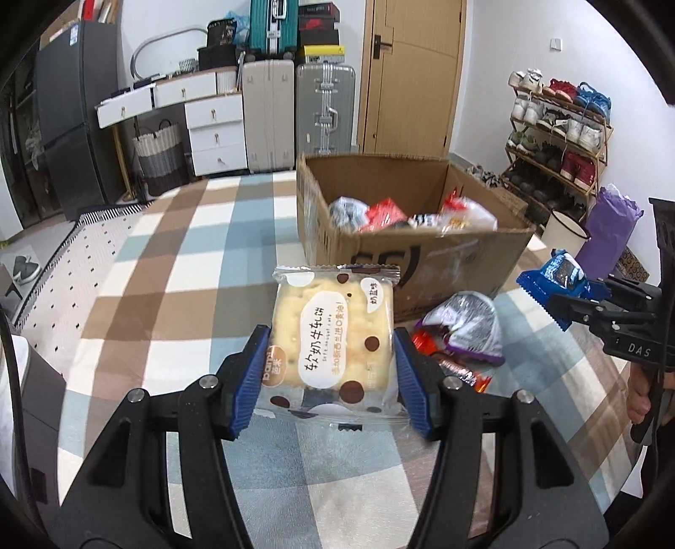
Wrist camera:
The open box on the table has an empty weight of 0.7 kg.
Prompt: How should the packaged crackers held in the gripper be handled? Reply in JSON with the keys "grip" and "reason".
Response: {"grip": "gentle, even pressure on both sides", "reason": "the crackers could crumble if squeezed hard"}

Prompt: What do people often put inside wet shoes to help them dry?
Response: Crumpled newspaper

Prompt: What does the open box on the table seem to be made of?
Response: Brown cardboard

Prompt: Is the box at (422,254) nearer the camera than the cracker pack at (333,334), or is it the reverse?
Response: the cracker pack

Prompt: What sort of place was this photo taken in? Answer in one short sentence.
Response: It is a room in a home, with a table, suitcases and a shoe rack.

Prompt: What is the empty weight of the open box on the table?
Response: 0.7 kg

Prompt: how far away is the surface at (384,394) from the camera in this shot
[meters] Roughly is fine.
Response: 0.10 m

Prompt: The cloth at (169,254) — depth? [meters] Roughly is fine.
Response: 0.35 m

